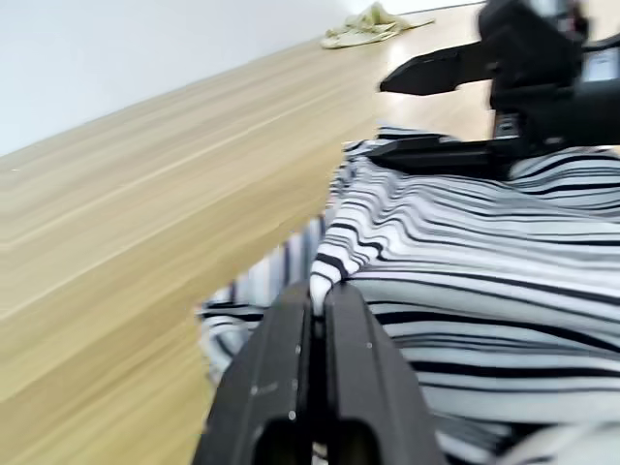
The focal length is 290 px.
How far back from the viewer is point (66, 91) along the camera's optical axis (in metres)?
0.478

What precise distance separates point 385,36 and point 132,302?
706 millimetres

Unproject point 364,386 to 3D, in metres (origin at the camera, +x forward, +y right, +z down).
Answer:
(0.057, 0.009, 0.026)

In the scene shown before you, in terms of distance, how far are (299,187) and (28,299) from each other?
0.212 metres

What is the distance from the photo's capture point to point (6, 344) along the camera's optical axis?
0.578 feet

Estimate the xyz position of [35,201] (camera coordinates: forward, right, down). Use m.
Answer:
(0.321, -0.310, -0.057)

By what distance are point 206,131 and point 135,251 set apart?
23.6 centimetres

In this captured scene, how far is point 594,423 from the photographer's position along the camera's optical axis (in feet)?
0.262

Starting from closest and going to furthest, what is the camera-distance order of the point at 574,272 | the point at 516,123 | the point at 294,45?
the point at 574,272 < the point at 516,123 < the point at 294,45

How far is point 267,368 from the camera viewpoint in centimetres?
6.2

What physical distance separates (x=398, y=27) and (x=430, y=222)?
0.697 metres

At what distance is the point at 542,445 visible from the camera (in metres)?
0.078

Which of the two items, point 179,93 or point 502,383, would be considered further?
point 179,93

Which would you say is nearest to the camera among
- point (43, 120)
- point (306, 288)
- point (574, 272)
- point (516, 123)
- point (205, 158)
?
point (306, 288)

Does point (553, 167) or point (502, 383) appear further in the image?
point (553, 167)

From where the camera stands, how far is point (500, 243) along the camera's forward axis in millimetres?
133

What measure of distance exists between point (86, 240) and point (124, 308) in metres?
0.105

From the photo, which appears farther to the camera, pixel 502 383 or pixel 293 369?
pixel 502 383

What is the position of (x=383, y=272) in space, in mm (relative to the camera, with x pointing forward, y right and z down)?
(114, 26, 8)

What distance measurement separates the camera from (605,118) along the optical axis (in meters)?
0.145

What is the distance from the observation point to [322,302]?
0.273 feet

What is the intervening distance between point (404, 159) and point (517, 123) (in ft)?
0.206

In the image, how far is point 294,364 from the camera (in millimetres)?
62
